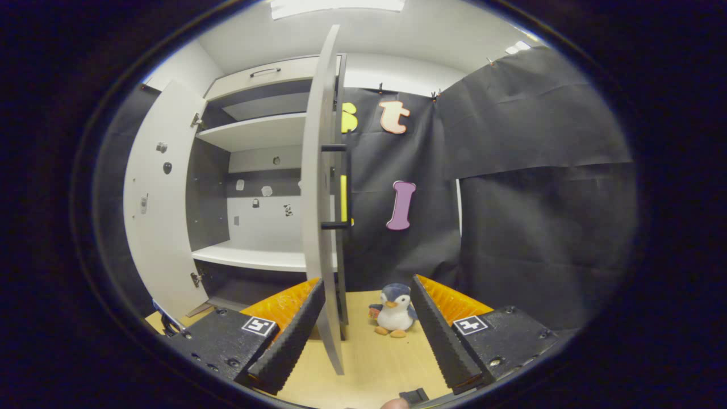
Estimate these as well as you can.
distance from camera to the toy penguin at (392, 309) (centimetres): 53.1
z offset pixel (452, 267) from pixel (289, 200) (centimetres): 36.7
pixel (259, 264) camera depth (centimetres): 41.1
